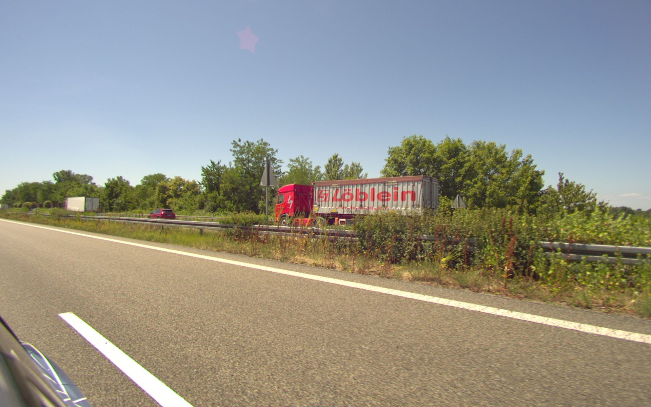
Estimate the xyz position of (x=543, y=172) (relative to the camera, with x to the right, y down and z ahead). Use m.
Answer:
(19.39, -2.53, 29.44)

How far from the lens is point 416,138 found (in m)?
35.0

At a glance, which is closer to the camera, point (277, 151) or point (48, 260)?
point (48, 260)

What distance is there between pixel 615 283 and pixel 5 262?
13958 mm

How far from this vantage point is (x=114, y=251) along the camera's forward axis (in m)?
11.4

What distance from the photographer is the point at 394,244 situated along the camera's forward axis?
27.3 ft

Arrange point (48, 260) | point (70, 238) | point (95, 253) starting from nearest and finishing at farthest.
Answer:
point (48, 260)
point (95, 253)
point (70, 238)

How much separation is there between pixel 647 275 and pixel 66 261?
513 inches

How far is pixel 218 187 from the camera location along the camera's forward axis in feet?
197

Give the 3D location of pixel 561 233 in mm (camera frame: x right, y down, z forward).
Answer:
(4502, 559, 6322)

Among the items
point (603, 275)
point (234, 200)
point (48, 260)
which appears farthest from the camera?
point (234, 200)

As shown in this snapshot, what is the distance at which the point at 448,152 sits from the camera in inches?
1257

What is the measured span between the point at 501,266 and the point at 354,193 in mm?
17645

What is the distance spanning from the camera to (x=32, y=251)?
11533mm

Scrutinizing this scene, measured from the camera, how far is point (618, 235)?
5.79 metres

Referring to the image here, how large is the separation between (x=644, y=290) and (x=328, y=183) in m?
22.2

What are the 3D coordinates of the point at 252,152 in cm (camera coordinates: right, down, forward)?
(-1101, -777, 5456)

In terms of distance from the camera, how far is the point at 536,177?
29.6 m

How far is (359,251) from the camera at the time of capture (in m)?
8.82

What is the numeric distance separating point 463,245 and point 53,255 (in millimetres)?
11803

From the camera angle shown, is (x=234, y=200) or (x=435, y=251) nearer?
(x=435, y=251)

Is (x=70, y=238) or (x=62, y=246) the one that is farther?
(x=70, y=238)

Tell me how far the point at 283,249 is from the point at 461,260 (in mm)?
5637
